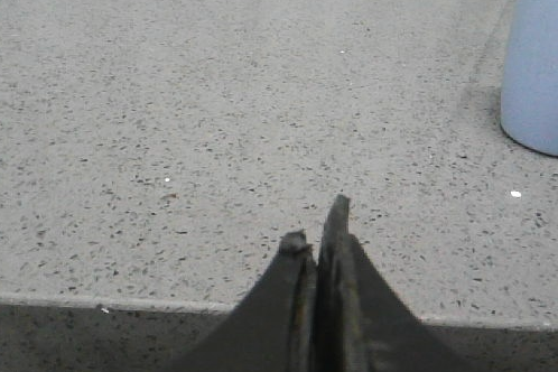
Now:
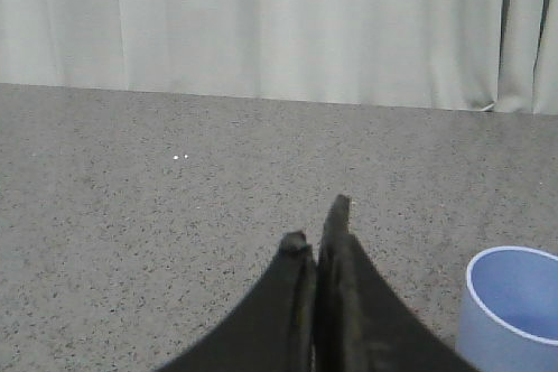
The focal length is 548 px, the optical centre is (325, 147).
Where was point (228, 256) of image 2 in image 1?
[239, 21]
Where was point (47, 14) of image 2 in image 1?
out of view
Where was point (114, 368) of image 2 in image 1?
[113, 75]
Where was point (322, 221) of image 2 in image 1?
[342, 10]
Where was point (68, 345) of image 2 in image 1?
[60, 57]
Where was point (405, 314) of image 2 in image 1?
on the gripper
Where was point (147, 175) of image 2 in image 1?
out of view
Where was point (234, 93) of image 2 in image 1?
out of view
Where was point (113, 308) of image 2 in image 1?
[111, 40]
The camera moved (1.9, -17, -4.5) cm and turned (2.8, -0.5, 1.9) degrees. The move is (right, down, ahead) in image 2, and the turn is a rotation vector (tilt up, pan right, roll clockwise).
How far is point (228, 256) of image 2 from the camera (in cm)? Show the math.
Same point in image 1: (239, 21)
Lens distortion: small
Without the rotation = (239, 21) rotated by (-2.8, 0.5, -1.9) degrees = (241, 52)
Parallax in y = 52 - 256 = -204 px
Pixels from centre = 52 - 147 = -95 px
Depth = (focal length × move down - pixels from centre × move ahead) / parallax = (548 × (-17) - (-95) × (-4.5)) / (-204) = (-9316 - 427.5) / (-204) = -9743.5 / (-204) = 47.8 cm
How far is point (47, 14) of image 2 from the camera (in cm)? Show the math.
Same point in image 1: out of view, so can't triangulate
Depth ≈ 72.4 cm
